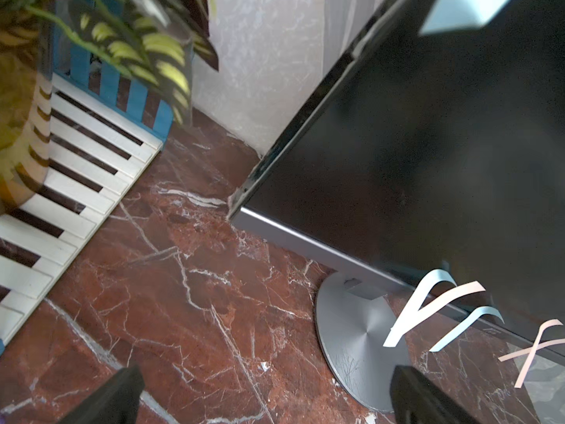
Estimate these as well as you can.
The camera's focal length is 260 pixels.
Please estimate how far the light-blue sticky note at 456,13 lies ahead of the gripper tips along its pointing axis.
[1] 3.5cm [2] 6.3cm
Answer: 1
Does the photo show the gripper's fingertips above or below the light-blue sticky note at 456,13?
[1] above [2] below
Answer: 2
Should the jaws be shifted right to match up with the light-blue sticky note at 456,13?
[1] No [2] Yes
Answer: 2
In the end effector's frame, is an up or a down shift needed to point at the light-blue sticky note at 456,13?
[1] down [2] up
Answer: 2
